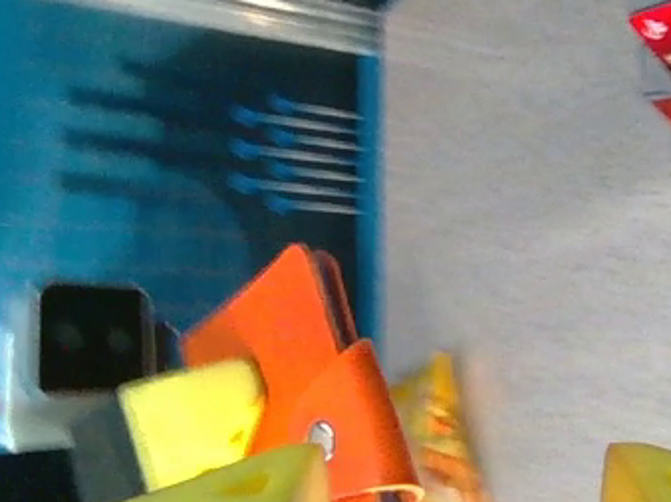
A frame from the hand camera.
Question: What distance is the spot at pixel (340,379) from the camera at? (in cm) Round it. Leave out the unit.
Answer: 19

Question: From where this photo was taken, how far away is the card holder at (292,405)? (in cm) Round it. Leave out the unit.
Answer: 21

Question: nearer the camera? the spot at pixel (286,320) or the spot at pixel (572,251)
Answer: spot at pixel (286,320)

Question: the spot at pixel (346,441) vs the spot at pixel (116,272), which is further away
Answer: spot at pixel (116,272)

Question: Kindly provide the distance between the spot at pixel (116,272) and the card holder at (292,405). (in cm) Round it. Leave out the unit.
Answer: 59

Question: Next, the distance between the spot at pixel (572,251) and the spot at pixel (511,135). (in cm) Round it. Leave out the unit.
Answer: 12

